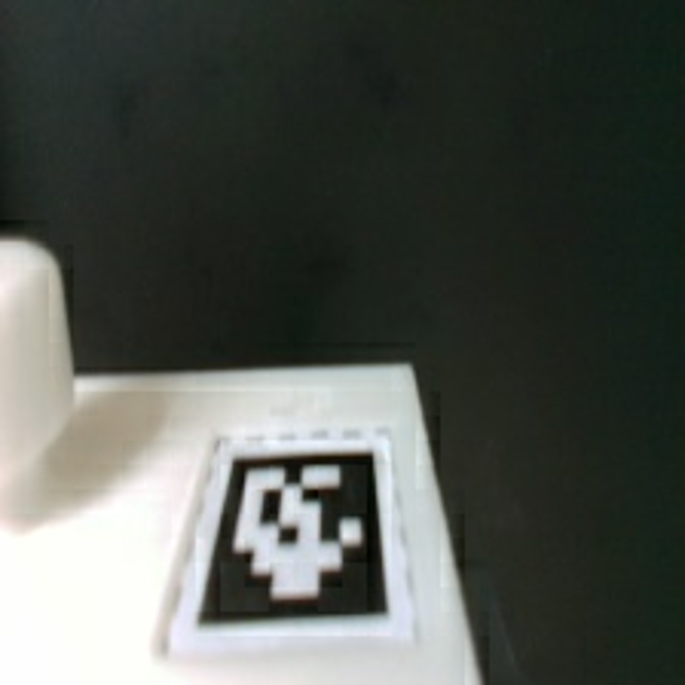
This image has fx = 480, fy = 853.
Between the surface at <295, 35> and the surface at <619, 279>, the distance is 10 centimeters.
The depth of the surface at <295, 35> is 12 centimeters.
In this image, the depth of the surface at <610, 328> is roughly 14 centimeters.
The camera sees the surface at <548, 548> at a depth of 15 centimeters.
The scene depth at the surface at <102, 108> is 12 centimeters.
